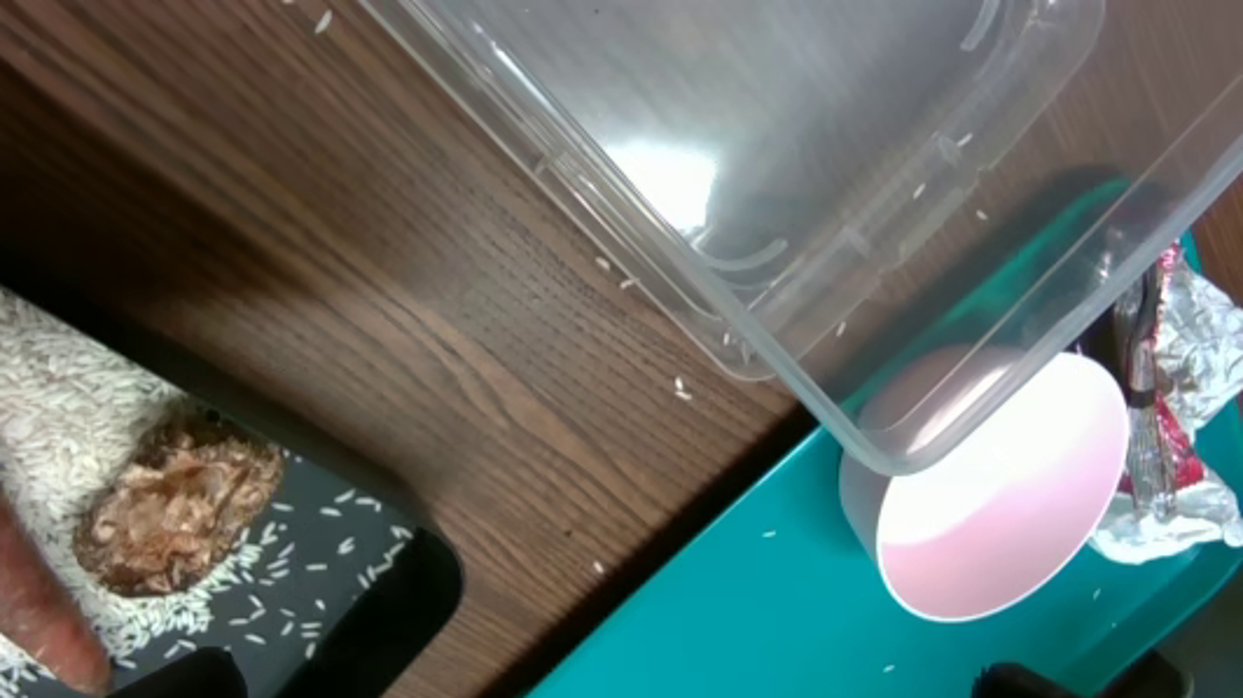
<question>If the camera panned left, would the brown chunk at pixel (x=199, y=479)'s distance from the centre of the view grow?</question>
<answer>no</answer>
<question>If the brown chunk must end up exactly halfway across the photo, which way does it travel, right or left?</question>
<answer>right</answer>
